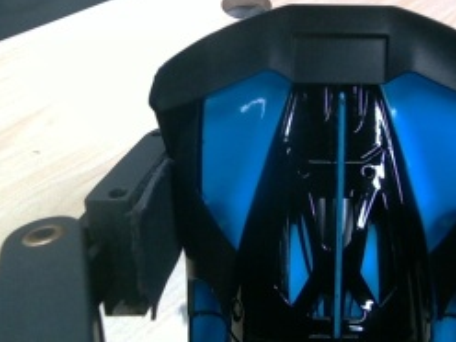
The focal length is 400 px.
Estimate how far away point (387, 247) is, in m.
0.074
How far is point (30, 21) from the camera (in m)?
0.719
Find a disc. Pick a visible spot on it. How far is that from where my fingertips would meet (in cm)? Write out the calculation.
Where the fingertips would meet: pixel (321, 148), depth ~ 11.4 cm
Disc: pixel (247, 4), depth ~ 39.8 cm
Forward = object depth - fingertip depth = 39.8 - 11.4 = 28.4 cm
Right of the fingertips ~ -4.9 cm
Down from the fingertips ~ -12.4 cm
Distance = sqrt(forward**2 + right**2 + down**2) = sqrt(28.4**2 + (-4.9)**2 + (-12.4)**2) = 31.4 cm
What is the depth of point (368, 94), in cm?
7.1
